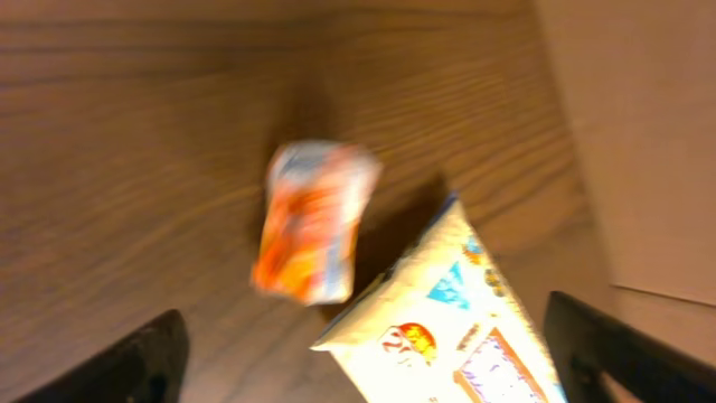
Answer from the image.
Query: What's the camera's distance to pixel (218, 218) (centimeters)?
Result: 20.5 centimeters
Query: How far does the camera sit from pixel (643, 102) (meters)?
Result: 0.262 meters
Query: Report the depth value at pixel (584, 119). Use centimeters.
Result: 29.9 centimeters
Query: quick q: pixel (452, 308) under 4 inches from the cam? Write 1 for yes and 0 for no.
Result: 0
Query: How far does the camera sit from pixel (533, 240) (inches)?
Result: 11.4 inches
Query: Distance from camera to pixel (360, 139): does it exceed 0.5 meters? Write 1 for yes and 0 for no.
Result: 0
